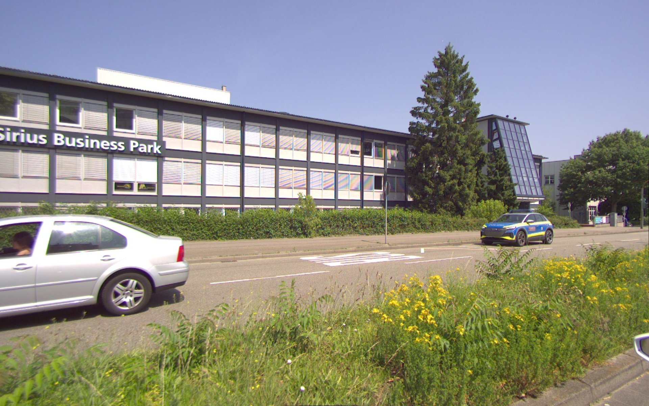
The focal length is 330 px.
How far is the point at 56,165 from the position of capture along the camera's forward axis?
74.3 feet

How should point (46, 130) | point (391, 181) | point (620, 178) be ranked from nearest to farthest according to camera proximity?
point (46, 130) < point (391, 181) < point (620, 178)

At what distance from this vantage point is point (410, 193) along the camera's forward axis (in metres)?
34.9

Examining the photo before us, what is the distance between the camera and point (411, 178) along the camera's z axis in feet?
113

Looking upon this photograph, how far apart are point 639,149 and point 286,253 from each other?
6630cm

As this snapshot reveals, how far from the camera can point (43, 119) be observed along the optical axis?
73.4 ft

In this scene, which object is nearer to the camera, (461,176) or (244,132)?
(244,132)

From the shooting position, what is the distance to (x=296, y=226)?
17430 millimetres

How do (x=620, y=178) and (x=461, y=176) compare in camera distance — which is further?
(x=620, y=178)

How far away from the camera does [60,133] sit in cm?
2253

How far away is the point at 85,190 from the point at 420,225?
76.9 ft

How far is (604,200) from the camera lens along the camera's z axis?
64.2 metres

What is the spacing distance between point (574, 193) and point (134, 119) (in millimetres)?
69182

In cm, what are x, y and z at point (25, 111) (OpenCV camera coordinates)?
(-1979, -590, 2185)

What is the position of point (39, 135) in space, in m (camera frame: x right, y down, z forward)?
(-18.98, -4.46, 21.96)

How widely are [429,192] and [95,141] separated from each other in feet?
90.8

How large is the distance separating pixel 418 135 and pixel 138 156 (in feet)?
82.7

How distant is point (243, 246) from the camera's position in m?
12.5

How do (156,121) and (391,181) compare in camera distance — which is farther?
(391,181)

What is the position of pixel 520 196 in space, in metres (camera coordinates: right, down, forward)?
(23.37, -1.00, 40.18)

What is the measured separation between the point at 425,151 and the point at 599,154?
1821 inches

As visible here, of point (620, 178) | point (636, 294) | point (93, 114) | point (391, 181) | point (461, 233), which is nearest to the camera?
point (636, 294)

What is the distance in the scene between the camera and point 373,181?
44798 millimetres
